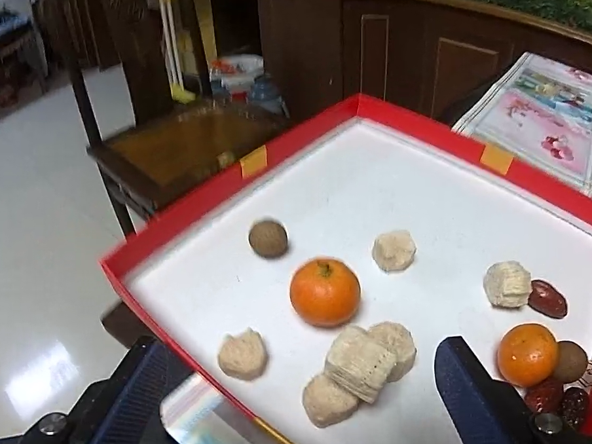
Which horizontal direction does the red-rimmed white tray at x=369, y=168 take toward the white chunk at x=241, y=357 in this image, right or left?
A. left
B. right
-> A
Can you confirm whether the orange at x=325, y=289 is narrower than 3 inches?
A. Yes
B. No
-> A
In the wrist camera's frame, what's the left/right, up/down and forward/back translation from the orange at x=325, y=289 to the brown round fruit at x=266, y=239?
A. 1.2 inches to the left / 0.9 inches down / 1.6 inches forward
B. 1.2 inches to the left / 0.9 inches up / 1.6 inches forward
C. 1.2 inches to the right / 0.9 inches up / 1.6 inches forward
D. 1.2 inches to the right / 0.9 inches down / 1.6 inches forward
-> B
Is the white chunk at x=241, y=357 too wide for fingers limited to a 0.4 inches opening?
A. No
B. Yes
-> B
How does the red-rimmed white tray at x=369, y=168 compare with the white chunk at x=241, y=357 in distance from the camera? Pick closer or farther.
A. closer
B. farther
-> B
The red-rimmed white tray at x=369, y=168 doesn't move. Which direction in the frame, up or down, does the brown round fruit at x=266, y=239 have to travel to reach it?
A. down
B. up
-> B
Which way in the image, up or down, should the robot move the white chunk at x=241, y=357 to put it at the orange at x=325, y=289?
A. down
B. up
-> B
